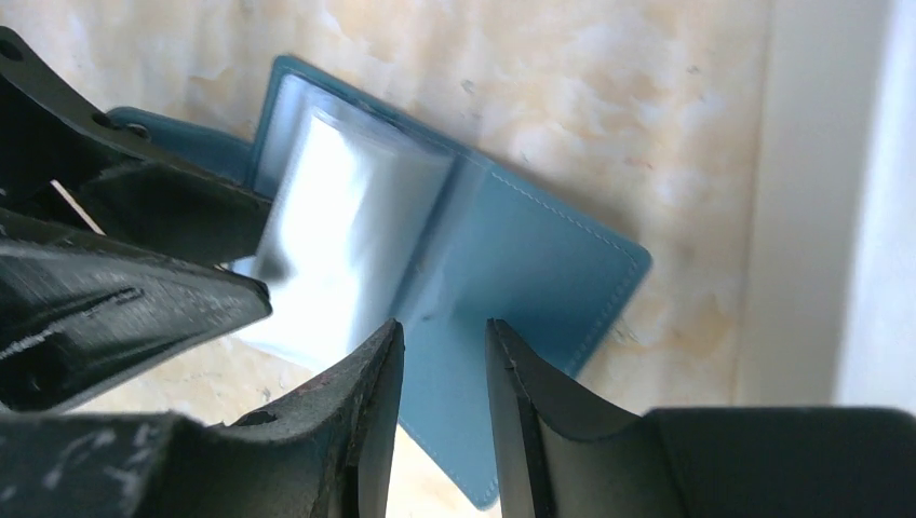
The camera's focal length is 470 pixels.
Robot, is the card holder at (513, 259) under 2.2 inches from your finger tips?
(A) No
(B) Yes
B
